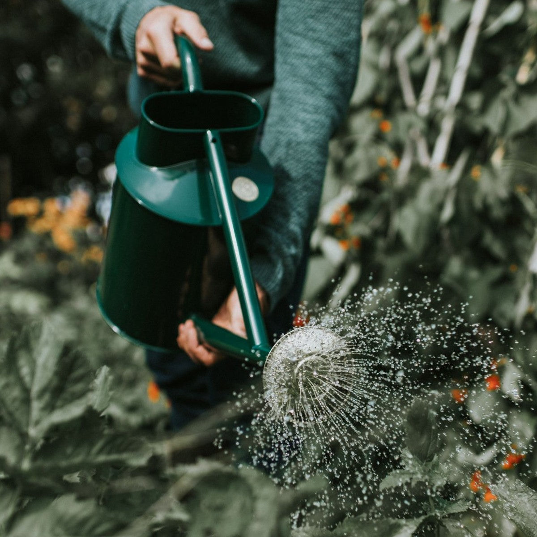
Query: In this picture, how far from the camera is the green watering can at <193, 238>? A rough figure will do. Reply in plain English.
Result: The green watering can at <193, 238> sits about 1.09 meters away.
